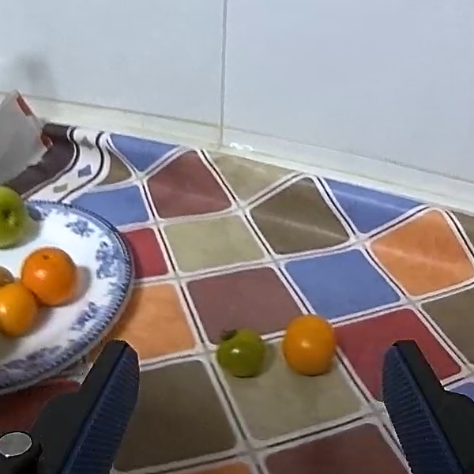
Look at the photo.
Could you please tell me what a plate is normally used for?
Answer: A plate is normally used for holding or serving food.
Please work out how wide the small green fruit near (240, 351) is.
Answer: About 1.2 in.
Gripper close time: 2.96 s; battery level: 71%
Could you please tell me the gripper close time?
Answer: The gripper close time is 2.96 s.
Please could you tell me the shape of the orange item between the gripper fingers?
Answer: It is round, like a ball.
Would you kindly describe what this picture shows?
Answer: The picture shows a surface with a colourful checked pattern beside a pale wall, with small green and orange fruits on it, more fruit on a blue and white plate, and two dark gripper fingers at the bottom edge.
